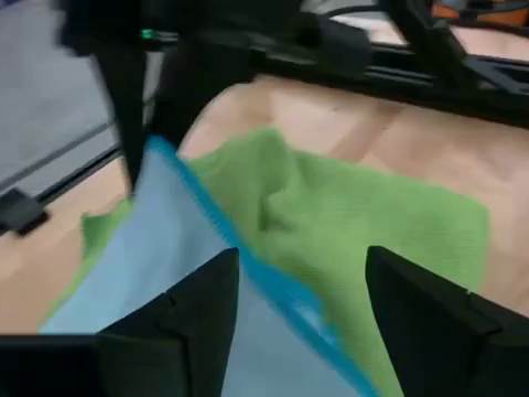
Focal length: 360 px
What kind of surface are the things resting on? A light wooden surface
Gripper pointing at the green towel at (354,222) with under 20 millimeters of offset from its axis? no
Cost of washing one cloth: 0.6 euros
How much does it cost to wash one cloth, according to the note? 0.6 euros
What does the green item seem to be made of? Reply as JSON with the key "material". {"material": "fabric"}
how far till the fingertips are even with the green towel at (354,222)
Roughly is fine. 86 millimeters
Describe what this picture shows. A black robot gripper holds up a light blue cloth with a brighter blue edge, with a green cloth lying behind it and another pair of dark gripper fingers in the foreground.
